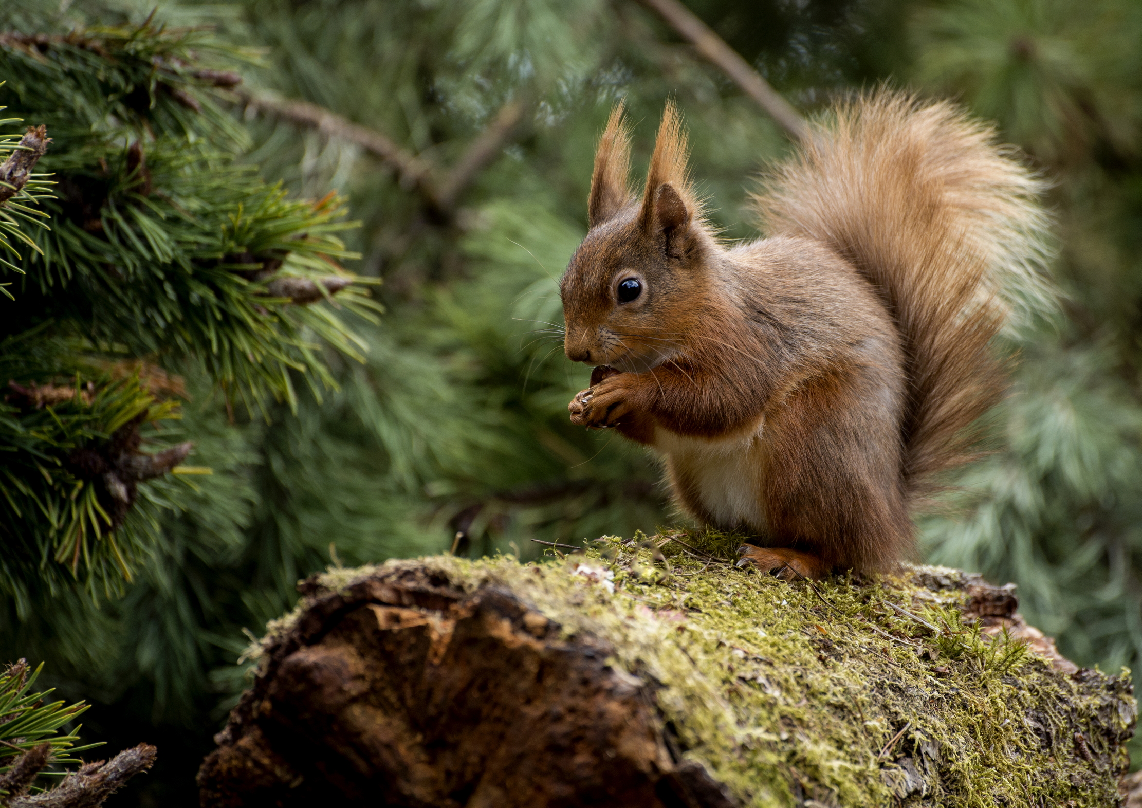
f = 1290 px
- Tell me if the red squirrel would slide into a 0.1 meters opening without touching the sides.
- no
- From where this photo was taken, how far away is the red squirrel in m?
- 0.450 meters
